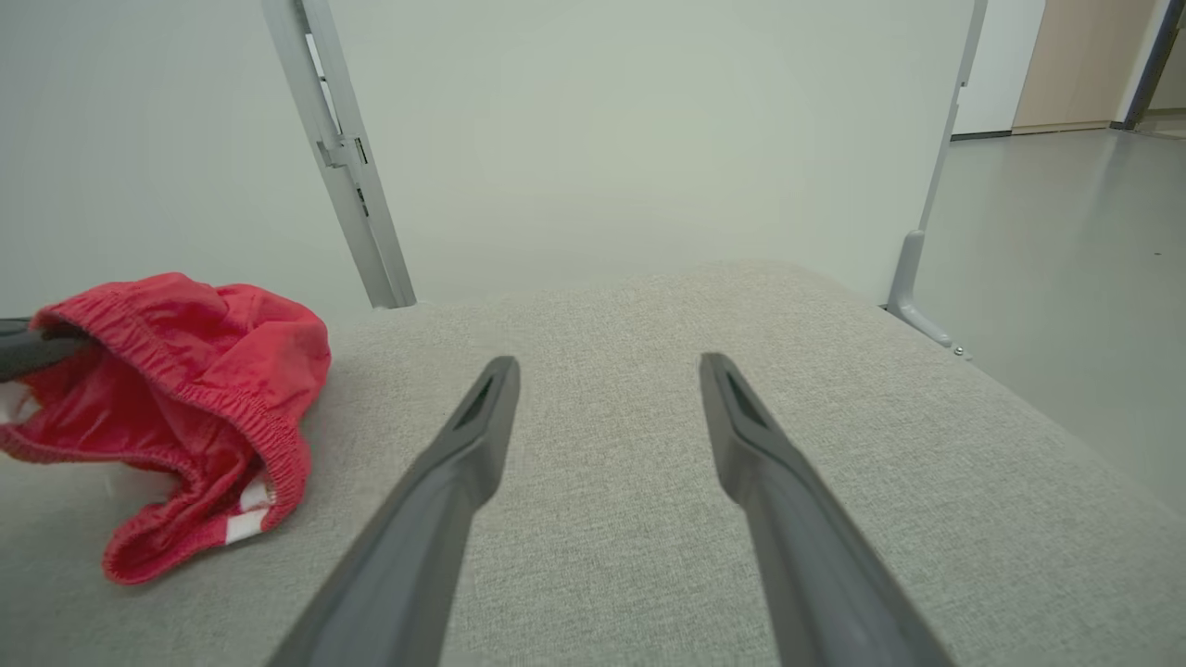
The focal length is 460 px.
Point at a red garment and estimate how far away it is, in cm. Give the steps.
Location: (182, 399)
Edges: (129, 582), (187, 278)
Size in the image = √((187 − 129)² + (582 − 278)²) = 309 px
Physical size ≈ 14.6 cm
Distance = focal length × physical size / size in the image = 460 × 14.6 / 309 = 21.7 cm
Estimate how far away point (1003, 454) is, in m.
0.247
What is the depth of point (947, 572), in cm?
19.2
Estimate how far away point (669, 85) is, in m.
0.678
